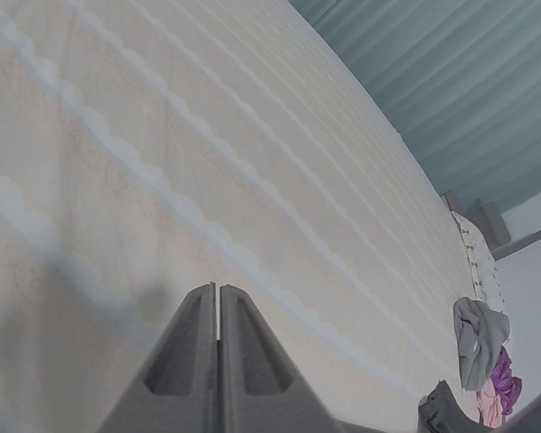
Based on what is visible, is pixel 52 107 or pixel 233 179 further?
pixel 233 179

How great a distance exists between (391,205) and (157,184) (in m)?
0.48

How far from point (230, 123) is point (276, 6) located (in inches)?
26.91

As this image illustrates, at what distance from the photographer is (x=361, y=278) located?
1.052ft

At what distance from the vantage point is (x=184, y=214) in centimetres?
17.2

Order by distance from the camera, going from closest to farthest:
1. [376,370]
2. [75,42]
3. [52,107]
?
[52,107] → [75,42] → [376,370]

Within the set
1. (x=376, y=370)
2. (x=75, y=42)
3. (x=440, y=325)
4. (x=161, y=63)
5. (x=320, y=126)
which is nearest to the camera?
(x=75, y=42)

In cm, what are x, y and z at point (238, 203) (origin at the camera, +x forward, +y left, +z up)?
(21.3, 2.5, 1.0)

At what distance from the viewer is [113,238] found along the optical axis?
131 millimetres

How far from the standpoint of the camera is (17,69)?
0.10 meters

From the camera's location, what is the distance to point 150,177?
0.528 ft

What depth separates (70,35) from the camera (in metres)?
0.14

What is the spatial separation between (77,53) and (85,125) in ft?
0.23

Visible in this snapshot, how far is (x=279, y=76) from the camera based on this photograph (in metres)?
0.39

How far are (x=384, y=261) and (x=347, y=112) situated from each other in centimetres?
36.1

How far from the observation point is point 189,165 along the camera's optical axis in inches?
7.46

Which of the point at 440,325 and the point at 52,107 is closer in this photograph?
the point at 52,107

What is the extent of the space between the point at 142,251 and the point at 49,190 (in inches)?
2.43

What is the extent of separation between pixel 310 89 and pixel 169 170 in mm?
393

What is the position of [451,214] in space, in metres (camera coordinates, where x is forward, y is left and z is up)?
(1.368, -0.989, -0.028)

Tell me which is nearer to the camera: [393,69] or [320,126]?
[320,126]

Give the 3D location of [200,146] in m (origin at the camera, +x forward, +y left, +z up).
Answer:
(0.205, 0.056, 0.056)

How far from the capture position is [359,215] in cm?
38.4
